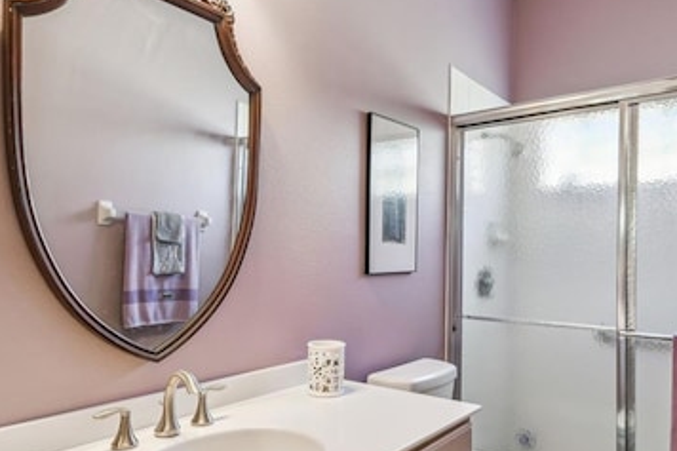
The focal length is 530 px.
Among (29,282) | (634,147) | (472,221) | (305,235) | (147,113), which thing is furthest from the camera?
(472,221)

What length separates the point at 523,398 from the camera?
2.37m

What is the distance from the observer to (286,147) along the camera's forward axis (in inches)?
63.5

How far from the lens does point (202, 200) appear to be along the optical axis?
135cm

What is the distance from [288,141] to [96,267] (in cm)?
70

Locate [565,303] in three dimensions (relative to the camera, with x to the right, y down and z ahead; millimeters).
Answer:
(983, 341, 2247)

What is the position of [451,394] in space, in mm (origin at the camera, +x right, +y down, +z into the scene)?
(470, 705, 2142)

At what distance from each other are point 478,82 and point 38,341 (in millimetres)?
2324

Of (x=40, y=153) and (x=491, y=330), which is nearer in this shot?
(x=40, y=153)

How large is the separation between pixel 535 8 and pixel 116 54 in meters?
2.57

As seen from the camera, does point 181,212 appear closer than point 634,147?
Yes

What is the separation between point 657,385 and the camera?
2044 millimetres

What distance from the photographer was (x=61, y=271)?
3.54 feet

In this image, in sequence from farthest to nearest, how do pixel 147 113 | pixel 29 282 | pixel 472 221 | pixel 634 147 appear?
1. pixel 472 221
2. pixel 634 147
3. pixel 147 113
4. pixel 29 282

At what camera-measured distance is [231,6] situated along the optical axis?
147 centimetres

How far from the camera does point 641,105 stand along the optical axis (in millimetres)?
2060

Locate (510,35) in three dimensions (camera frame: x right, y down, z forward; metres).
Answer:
(0.98, -1.08, 3.06)

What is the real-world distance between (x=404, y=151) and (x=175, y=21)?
42.2 inches

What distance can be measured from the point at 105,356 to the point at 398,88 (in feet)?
4.88

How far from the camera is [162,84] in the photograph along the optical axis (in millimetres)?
1303

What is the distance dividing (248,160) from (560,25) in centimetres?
227

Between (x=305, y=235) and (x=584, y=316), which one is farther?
(x=584, y=316)

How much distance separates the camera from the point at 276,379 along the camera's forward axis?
1.52 metres
